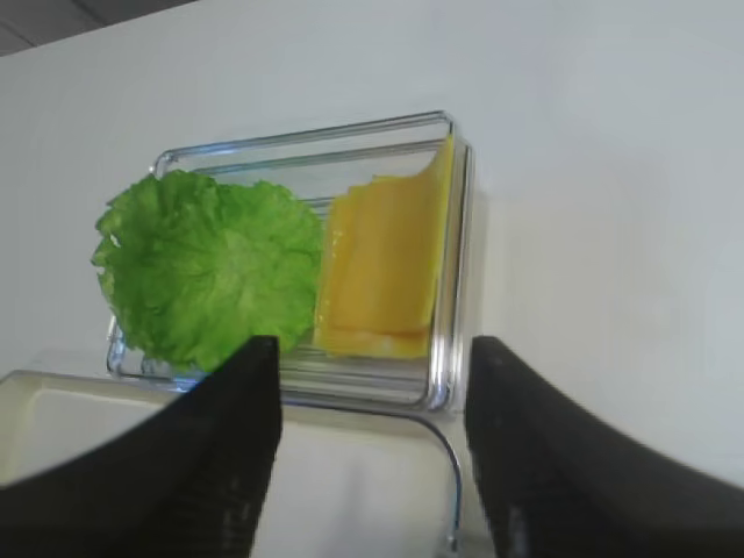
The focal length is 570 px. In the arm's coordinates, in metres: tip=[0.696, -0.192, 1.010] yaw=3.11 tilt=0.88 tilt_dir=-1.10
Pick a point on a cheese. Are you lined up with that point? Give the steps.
Cheese: at (384, 266)
Going straight down, the gripper lands at: (562, 430)
Error right in the picture ≈ -0.068 m
Error up in the picture ≈ 0.078 m
Picture right, in the arm's axes = (cos(yaw), sin(yaw)) = (cos(3.11), sin(3.11)) = (-1.000, 0.032)
Picture up, in the arm's axes = (-sin(yaw), cos(yaw)) = (-0.032, -1.000)
Move = error right * picture right + error up * picture up = -0.068 * (-1.000, 0.032) + 0.078 * (-0.032, -1.000) = (0.066, -0.080) m
New position = tip + move = (0.696, -0.192) + (0.066, -0.080) = (0.762, -0.272) m
Length of the move = sqrt(0.066^2 + (-0.080)^2) = 0.104 m
Lined up (within 0.02 m)? 0.104 >= 0.02, so no
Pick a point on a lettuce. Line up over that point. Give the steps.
Lettuce: at (204, 266)
Going straight down, the gripper lands at: (562, 430)
Error right in the picture ≈ -0.187 m
Error up in the picture ≈ 0.097 m
Picture right, in the arm's axes = (cos(yaw), sin(yaw)) = (cos(3.11), sin(3.11)) = (-1.000, 0.032)
Picture up, in the arm's axes = (-sin(yaw), cos(yaw)) = (-0.032, -1.000)
Move = error right * picture right + error up * picture up = -0.187 * (-1.000, 0.032) + 0.097 * (-0.032, -1.000) = (0.184, -0.103) m
New position = tip + move = (0.696, -0.192) + (0.184, -0.103) = (0.880, -0.295) m
Length of the move = sqrt(0.184^2 + (-0.103)^2) = 0.211 m
Lined up before the move (within 0.02 m)? 0.211 >= 0.02, so no
